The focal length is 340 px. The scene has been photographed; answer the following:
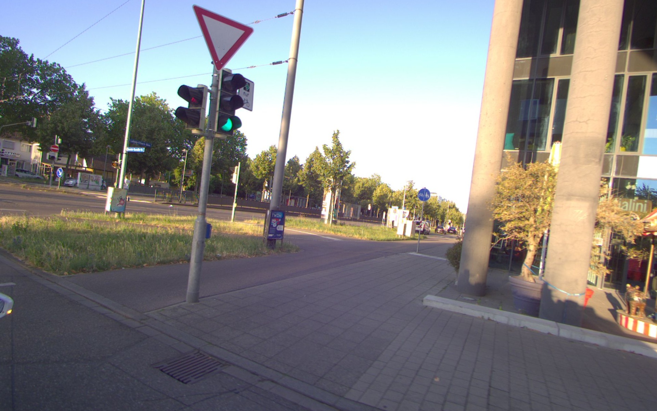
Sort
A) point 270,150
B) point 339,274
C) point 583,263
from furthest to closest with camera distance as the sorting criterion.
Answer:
point 270,150, point 339,274, point 583,263

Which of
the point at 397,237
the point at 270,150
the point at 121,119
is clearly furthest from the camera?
the point at 121,119

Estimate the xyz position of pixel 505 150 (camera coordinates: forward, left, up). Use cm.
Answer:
(761, -396, 138)

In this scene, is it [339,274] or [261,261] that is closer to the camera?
[339,274]

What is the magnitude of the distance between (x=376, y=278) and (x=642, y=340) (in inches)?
191

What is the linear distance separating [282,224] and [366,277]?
379cm

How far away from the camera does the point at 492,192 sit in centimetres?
746

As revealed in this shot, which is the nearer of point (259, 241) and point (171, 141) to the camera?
point (259, 241)

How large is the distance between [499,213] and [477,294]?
1.94 meters

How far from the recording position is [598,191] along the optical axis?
545 cm

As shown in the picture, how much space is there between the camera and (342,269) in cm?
883

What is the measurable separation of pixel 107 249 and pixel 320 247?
7486 millimetres

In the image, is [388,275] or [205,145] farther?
[388,275]

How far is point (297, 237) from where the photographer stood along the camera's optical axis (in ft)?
50.2

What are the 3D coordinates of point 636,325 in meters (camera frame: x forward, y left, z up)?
(6.15, -5.58, -1.94)

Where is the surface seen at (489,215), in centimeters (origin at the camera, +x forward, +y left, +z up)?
(749, -353, -2)

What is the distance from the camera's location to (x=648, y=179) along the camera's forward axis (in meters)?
11.2

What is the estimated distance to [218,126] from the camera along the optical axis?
4.51 metres

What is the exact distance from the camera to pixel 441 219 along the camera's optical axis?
258ft

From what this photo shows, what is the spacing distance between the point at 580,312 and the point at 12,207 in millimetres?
17798

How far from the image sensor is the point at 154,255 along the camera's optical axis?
7.12m

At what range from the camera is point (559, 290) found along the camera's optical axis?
219 inches

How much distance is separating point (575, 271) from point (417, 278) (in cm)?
381
